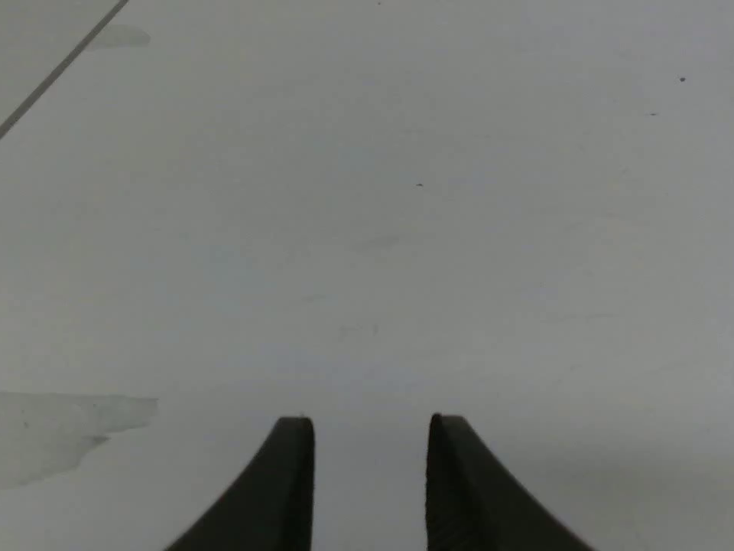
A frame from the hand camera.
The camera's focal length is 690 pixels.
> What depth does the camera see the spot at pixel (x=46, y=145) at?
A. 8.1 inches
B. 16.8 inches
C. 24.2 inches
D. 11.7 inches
B. 16.8 inches
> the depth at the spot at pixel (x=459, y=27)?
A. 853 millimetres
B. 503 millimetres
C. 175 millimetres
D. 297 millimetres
B. 503 millimetres
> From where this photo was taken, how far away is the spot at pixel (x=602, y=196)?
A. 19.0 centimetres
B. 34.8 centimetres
B. 34.8 centimetres
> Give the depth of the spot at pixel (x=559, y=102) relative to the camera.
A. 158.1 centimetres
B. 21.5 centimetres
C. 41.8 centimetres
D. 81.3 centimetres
C. 41.8 centimetres
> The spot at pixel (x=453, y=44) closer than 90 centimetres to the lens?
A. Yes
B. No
A. Yes
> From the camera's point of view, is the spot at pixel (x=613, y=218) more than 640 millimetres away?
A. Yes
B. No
B. No
